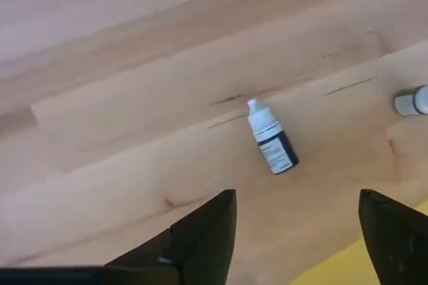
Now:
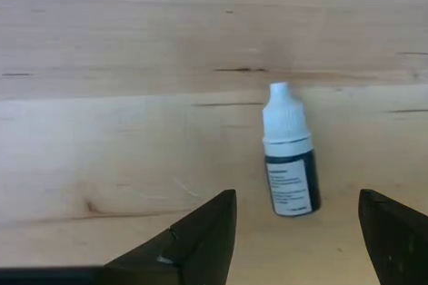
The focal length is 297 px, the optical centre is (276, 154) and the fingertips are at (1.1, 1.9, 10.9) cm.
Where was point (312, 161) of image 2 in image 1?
[284, 136]
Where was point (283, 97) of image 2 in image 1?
[256, 106]
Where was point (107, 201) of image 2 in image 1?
[177, 197]
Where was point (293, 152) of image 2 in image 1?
[271, 134]
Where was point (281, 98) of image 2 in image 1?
[255, 107]
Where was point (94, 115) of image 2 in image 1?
[157, 150]
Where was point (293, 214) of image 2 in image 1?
[282, 170]
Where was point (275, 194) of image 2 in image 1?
[269, 162]
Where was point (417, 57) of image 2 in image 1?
[332, 57]
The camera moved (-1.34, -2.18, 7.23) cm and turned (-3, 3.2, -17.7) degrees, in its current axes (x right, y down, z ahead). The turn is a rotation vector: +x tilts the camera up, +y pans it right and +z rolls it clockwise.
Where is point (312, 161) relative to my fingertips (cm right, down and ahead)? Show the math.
Same point in image 1: (284, 136)
Lens distortion: small
With the camera's turn undone = (284, 136) rotated by (3, -3.2, 17.7) degrees = (275, 121)
Disparity in y = 121 − 161 = -40 px
Pixels from centre = 121 − 154 = -33 px
Depth = (focal length × move down − pixels from centre × move ahead) ÷ disparity = (297 × (-2.18) − (-33) × 7.23) ÷ (-40) = (-647.46 − (-238.59)) ÷ (-40) = -408.87 ÷ (-40) = 10.2 cm
Right of the camera = (x − centre x) × depth ÷ focal length = (312 − 276) × 10.2 ÷ 297 = 1.2 cm
Down from the camera = (y − centre y) × depth ÷ focal length = (161 − 154) × 10.2 ÷ 297 = 0.2 cm
Offset = (right, down, depth) − fingertips = (1.2, 0.2, 10.2) − (1.1, 1.9, 10.9) = (0.1, -1.7, -0.7) cm
Between the fingers? maybe
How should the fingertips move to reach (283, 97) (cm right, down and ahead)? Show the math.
Same point in image 1: (256, 106)
Lens distortion: small
With the camera's turn undone = (256, 106) rotated by (3, -3.2, 17.7) degrees = (257, 83)
Disparity in x = 257 − 283 = -26 px
Pixels from centre = 257 − 276 = -19 px
Depth = (focal length × move right − pixels from centre × move ahead) ÷ disparity = (297 × (-1.34) − (-19) × 7.23) ÷ (-26) = (-397.98 − (-137.37)) ÷ (-26) = -260.61 ÷ (-26) = 10.0 cm
Right of the camera = (x − centre x) × depth ÷ focal length = (283 − 276) × 10.0 ÷ 297 = 0.2 cm
Down from the camera = (y − centre y) × depth ÷ focal length = (97 − 154) × 10.0 ÷ 297 = -1.9 cm
Offset = (right, down, depth) − fingertips = (0.2, -1.9, 10.0) − (1.1, 1.9, 10.9) = (-0.9, -3.8, -0.9) cm
Between the fingers? no
